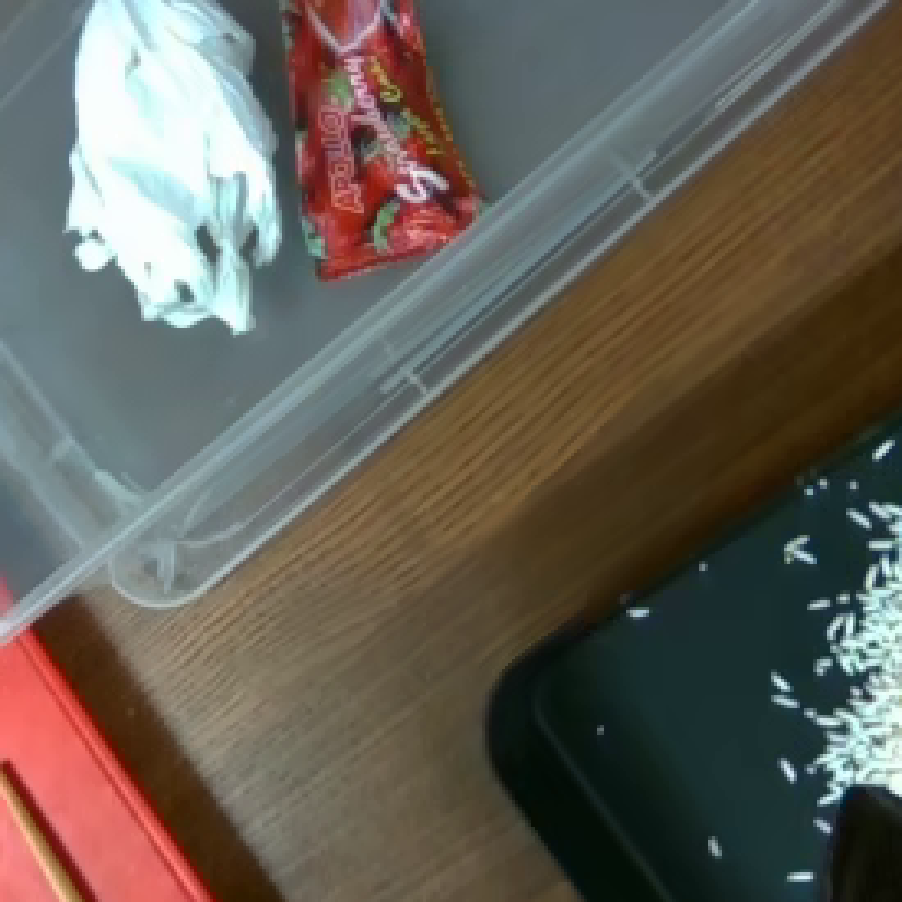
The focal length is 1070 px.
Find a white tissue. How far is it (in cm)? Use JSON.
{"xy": [178, 139], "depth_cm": 31.5}
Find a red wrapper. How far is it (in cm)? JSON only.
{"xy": [391, 201], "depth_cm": 30.2}
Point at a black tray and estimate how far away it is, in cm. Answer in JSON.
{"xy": [637, 729], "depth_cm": 30.6}
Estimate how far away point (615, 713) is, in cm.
30.8
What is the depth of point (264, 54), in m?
0.34
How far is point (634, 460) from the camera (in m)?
0.31
